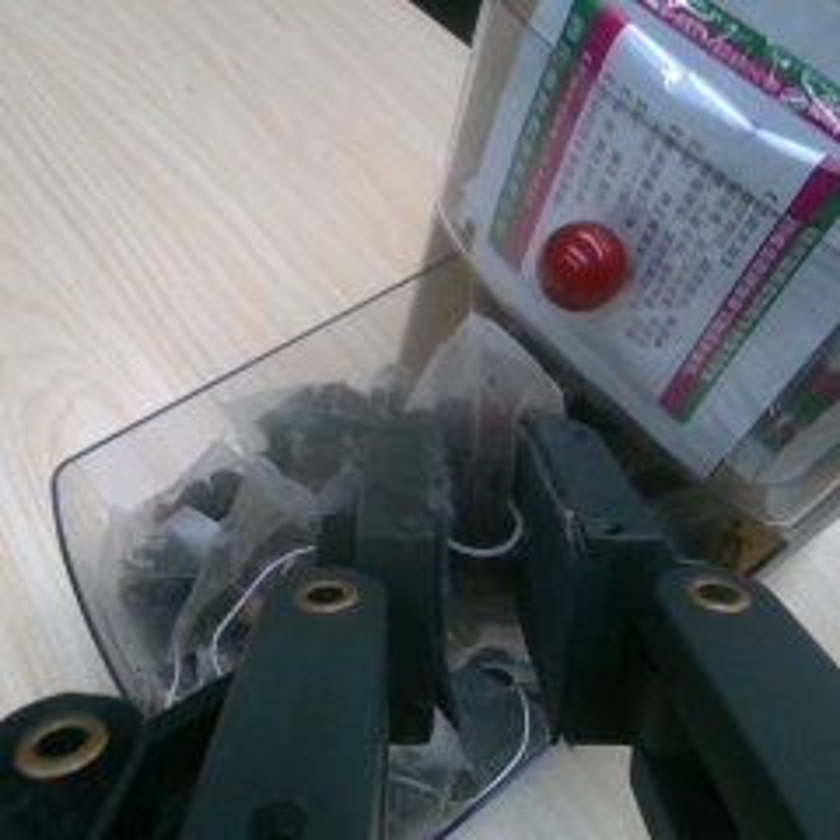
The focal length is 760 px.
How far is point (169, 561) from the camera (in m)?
0.200
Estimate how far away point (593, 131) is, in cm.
14.5
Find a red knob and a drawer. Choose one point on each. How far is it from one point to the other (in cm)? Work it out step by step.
Red knob: at (582, 264), depth ≈ 14.4 cm
Drawer: at (99, 509), depth ≈ 19.5 cm
Offset in the image plane ≈ 12.4 cm
Depth offset = 19.5 - 14.4 = 5.1 cm
Distance = √(offset in the image plane² + depth offset²) = √(12.4² + 5.1²) = 13.4 cm
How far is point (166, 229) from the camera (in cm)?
34.0
